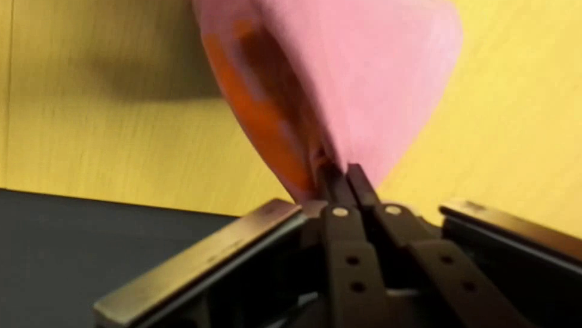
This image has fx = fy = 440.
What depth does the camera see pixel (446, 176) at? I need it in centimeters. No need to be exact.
About 57 cm.
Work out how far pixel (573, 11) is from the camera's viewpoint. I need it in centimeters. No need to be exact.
About 45 cm.
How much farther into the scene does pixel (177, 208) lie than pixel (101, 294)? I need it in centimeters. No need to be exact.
About 8 cm.
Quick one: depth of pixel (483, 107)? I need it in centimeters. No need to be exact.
About 51 cm.
